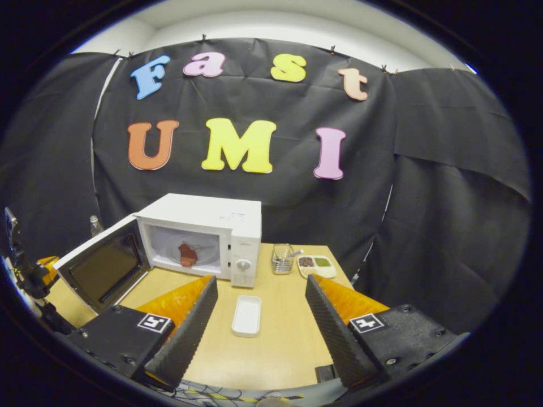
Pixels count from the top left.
> What's the 3D distance the point at (146, 250) to the point at (151, 236)?
Around 0.062 m.
> Okay, how far behind the point at (245, 266) does the point at (389, 207) sit?
Around 0.443 m.
> Tell me which of the point at (235, 88) and the point at (151, 236) sits nearer to the lens.
The point at (151, 236).
> Which is farther away in this picture, the point at (146, 250) or the point at (365, 278)?
The point at (365, 278).
> Let me know the depth of the point at (352, 215).
Around 0.996 m.
